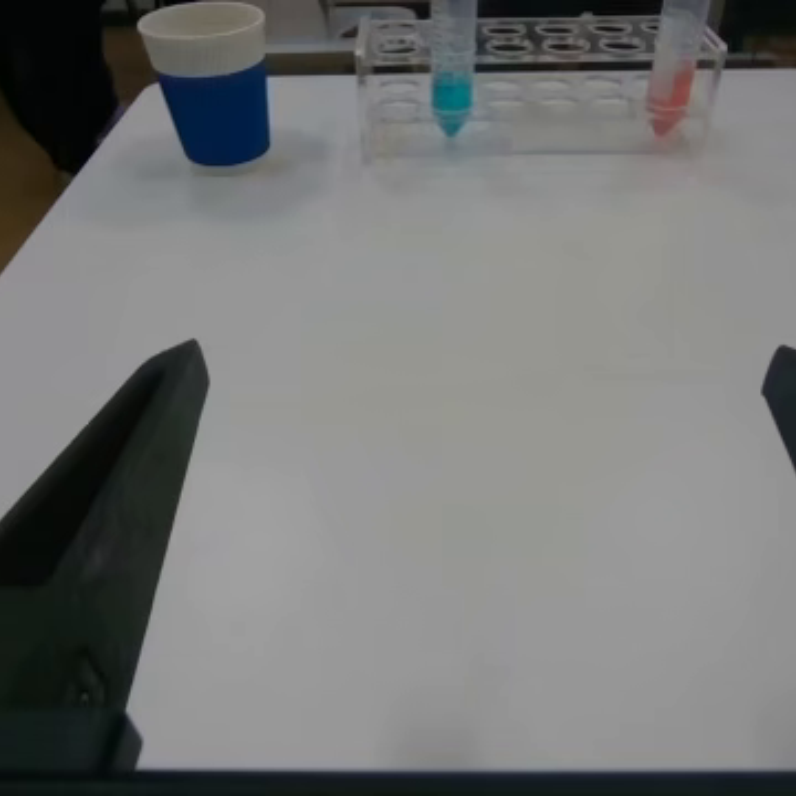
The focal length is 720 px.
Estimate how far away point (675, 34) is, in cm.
44.7
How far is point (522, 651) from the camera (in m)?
0.238
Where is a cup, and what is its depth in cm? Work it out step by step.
Location: (204, 36)
Edges: (162, 88), (264, 84)
Span in pixels = sqrt((264 - 162)**2 + (88 - 84)**2) = 102 px
True span ~ 6.2 cm
Depth = focal length * true span / span in pixels = 720 * 6.2 / 102 = 43.8 cm
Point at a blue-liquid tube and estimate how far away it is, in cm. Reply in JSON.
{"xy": [454, 36], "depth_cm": 44.5}
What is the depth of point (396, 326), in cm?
36.2
